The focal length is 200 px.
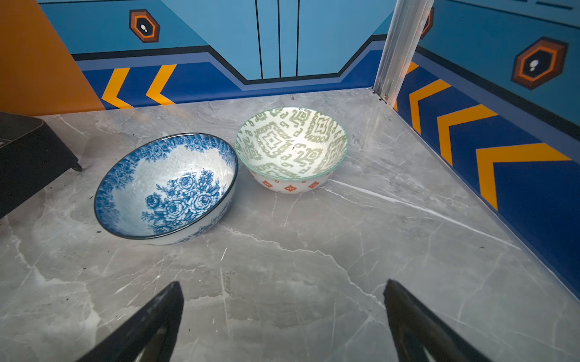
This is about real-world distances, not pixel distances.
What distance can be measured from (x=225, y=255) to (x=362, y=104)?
1.091 ft

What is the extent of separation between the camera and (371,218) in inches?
8.44

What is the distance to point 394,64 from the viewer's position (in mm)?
408

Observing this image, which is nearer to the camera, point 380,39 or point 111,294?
point 111,294

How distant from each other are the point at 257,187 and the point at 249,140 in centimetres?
5.3

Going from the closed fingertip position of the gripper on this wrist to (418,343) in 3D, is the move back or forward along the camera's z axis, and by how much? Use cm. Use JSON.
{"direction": "back", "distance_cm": 1.7}

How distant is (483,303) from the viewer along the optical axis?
0.162 metres

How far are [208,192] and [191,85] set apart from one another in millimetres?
283

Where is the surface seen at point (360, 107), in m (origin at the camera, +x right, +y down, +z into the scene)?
(0.139, -0.115, 0.367)

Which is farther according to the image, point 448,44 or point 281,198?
point 448,44

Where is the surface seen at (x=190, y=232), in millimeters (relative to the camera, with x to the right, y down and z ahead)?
(-71, 41, 156)

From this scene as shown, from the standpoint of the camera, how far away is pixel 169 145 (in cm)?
22.1

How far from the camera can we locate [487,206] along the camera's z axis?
0.924ft

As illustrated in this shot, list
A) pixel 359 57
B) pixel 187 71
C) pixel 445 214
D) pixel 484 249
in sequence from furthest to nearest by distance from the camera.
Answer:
pixel 359 57 → pixel 187 71 → pixel 445 214 → pixel 484 249

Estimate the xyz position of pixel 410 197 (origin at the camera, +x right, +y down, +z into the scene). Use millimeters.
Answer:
(145, 24, 231)

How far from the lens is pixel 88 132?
32.9cm

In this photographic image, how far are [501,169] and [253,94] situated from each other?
0.418 m

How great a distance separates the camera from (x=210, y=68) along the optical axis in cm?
39.5

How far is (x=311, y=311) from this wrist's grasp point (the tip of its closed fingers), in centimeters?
8.6

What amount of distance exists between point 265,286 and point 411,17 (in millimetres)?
460

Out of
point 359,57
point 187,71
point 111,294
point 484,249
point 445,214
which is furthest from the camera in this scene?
point 359,57

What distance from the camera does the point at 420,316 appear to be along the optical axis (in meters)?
0.070

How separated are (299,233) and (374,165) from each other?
0.446 feet

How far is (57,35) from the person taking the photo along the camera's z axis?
0.329 m

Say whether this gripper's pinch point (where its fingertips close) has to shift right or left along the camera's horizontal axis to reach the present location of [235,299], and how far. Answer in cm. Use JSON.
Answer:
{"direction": "left", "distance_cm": 3.8}

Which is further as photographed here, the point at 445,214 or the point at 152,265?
the point at 445,214

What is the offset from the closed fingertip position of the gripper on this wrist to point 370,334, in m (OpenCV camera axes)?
(0.066, 0.060, 0.056)
